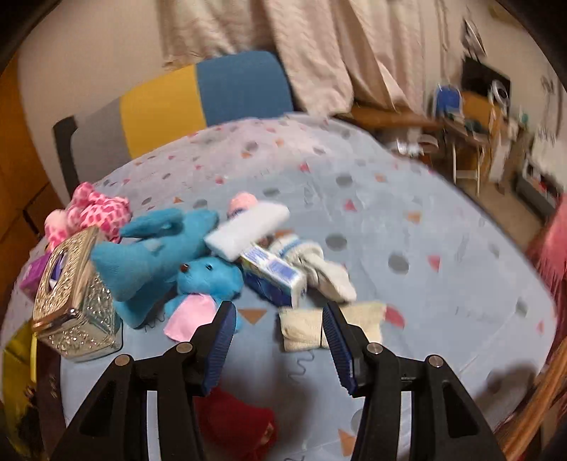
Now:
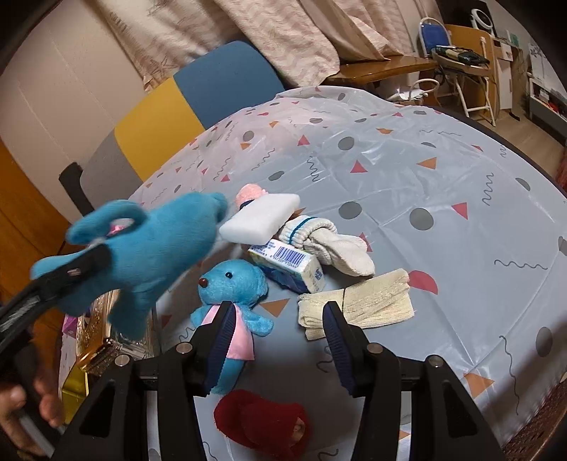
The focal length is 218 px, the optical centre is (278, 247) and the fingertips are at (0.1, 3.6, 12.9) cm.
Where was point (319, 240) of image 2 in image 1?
[310, 262]
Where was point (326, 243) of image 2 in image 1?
[317, 266]
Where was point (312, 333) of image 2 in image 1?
[289, 345]
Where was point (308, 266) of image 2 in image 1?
[298, 283]
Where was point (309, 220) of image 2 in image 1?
[301, 241]
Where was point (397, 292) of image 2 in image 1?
[374, 320]
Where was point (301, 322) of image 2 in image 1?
[283, 332]
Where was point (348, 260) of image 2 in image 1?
[336, 285]
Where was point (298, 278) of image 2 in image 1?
[286, 293]
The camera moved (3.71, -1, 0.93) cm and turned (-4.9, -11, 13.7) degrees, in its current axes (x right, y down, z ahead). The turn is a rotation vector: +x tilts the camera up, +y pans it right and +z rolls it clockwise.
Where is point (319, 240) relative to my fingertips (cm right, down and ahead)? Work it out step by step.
Same point in image 1: (310, 262)
Lens distortion: small
With the camera's turn undone = (310, 262) rotated by (4.9, 11, -13.7) degrees = (355, 230)
Shift in x = 355 - 319 = 36 px
Pixels from centre = 355 - 278 = 77 px
Depth = (focal length * move right - pixels from centre * move ahead) / shift = (218 * 3.71 - 77 * 0.93) / 36 = (808.78 - 71.61) / 36 = 737.17 / 36 = 20.5 cm
Right of the camera = (x - centre x) * depth / focal length = (319 - 278) * 20.5 / 218 = 3.9 cm
Down from the camera = (y - centre y) * depth / focal length = (240 - 247) * 20.5 / 218 = -0.7 cm
From the fingertips = (right, down, depth) - fingertips = (3.9, -0.7, 20.5) - (0.1, 3.6, 12.9) = (3.8, -4.3, 7.6) cm
Would the fingertips close on that exact spot? no
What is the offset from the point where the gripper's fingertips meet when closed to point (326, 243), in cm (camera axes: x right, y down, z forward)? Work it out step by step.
Same point in image 1: (317, 266)
Lens distortion: small
With the camera's turn undone = (317, 266) rotated by (4.9, 11, -13.7) degrees = (363, 232)
Shift in x = 363 - 326 = 37 px
Pixels from centre = 363 - 278 = 85 px
Depth = (focal length * move right - pixels from centre * move ahead) / shift = (218 * 3.71 - 85 * 0.93) / 37 = (808.78 - 79.05) / 37 = 729.73 / 37 = 19.7 cm
Right of the camera = (x - centre x) * depth / focal length = (326 - 278) * 19.7 / 218 = 4.3 cm
Down from the camera = (y - centre y) * depth / focal length = (243 - 247) * 19.7 / 218 = -0.4 cm
From the fingertips = (right, down, depth) - fingertips = (4.3, -0.4, 19.7) - (0.1, 3.6, 12.9) = (4.2, -4.0, 6.8) cm
Would the fingertips close on that exact spot? no
